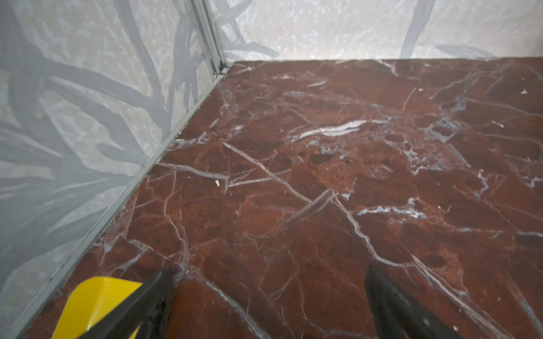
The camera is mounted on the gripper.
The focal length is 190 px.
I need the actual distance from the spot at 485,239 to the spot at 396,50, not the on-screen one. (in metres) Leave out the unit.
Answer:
0.335
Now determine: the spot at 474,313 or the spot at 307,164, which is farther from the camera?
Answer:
spot at 307,164
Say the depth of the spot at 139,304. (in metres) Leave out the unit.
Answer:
0.072
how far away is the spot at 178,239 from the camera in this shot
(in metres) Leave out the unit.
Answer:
0.182
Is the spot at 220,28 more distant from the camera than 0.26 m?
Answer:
yes
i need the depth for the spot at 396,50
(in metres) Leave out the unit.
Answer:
0.353
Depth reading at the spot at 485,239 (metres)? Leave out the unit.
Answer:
0.148
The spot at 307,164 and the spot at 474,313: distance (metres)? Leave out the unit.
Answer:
0.160
